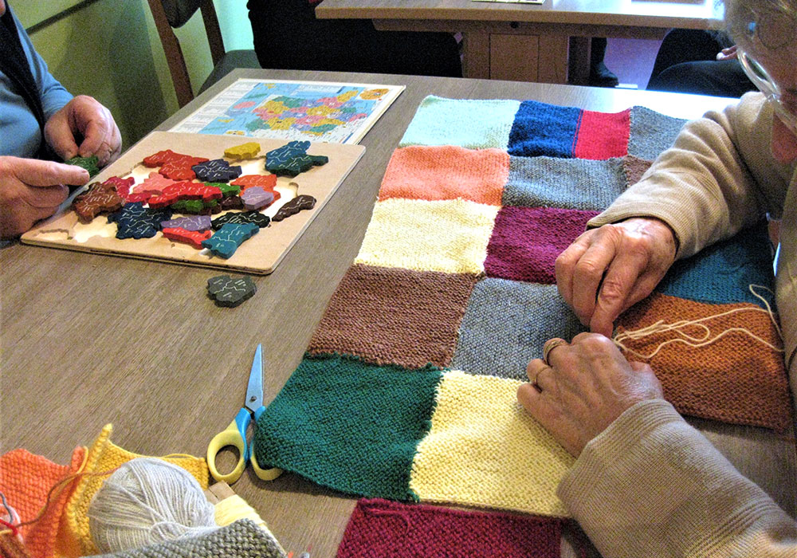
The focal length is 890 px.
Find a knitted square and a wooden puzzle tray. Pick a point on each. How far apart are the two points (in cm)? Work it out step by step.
Knitted square: at (349, 424), depth ≈ 76.7 cm
Wooden puzzle tray: at (184, 253), depth ≈ 97.5 cm
Offset in the image plane ≈ 24.4 cm
Depth offset = 97.5 − 76.7 = 20.8 cm
Total distance = √(offset in the image plane² + depth offset²) = √(24.4² + 20.8²) = 32.1 cm
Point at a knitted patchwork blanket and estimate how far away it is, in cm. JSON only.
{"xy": [498, 312], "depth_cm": 86.8}
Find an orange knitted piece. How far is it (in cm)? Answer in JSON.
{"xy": [715, 364], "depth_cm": 77.7}
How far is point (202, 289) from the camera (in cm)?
93.2
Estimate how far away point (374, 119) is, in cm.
121.8
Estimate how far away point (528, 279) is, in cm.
90.7
